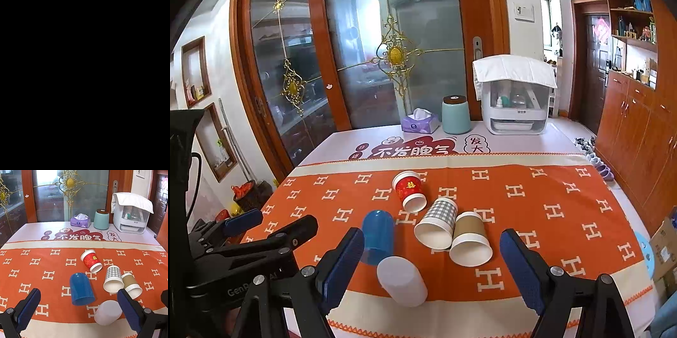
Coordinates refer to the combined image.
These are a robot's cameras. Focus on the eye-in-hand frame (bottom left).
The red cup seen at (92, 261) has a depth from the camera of 0.41 metres.
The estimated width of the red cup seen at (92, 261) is 0.06 metres.
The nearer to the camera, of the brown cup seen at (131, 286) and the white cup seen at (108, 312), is the white cup.
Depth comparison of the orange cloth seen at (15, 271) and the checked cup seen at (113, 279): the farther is the orange cloth.
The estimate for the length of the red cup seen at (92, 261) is 0.10 metres.
